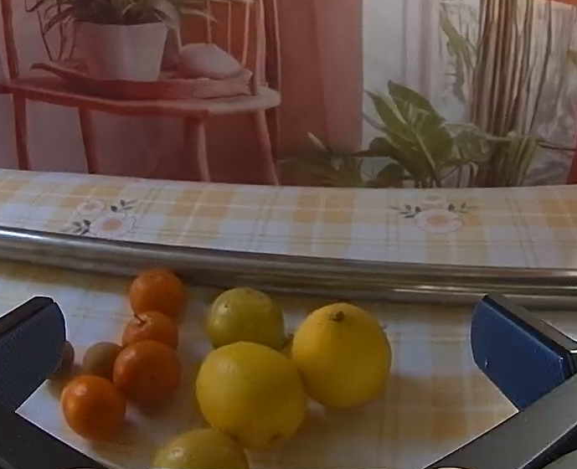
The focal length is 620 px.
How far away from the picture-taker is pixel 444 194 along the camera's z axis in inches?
21.65

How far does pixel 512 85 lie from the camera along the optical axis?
723 mm

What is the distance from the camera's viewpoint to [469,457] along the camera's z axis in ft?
0.222

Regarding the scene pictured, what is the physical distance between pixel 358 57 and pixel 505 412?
53.5 centimetres

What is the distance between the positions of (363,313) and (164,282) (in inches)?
5.55

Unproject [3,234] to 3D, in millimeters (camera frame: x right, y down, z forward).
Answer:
(-223, 5, 462)

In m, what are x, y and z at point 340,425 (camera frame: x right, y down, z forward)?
(0.029, 0.109, 0.345)

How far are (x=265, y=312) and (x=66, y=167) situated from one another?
0.704 metres

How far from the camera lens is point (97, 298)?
0.436m

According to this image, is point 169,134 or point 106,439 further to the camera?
point 169,134

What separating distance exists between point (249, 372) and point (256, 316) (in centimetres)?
6.1

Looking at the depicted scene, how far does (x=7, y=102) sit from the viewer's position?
0.920 meters

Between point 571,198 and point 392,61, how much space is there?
12.57 inches

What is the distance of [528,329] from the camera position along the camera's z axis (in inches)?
4.44

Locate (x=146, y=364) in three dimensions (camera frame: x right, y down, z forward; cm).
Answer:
(-8.0, 7.5, 34.7)

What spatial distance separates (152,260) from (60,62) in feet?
1.814

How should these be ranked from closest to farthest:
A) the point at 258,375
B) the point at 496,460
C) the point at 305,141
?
the point at 496,460
the point at 258,375
the point at 305,141

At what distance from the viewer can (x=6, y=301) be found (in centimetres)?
43.4

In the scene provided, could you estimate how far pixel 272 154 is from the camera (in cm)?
87.2

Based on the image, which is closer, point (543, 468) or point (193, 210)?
point (543, 468)

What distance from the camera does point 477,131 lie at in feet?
2.535

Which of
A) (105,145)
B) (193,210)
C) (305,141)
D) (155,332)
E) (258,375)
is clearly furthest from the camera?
(105,145)

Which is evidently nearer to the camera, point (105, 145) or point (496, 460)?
point (496, 460)
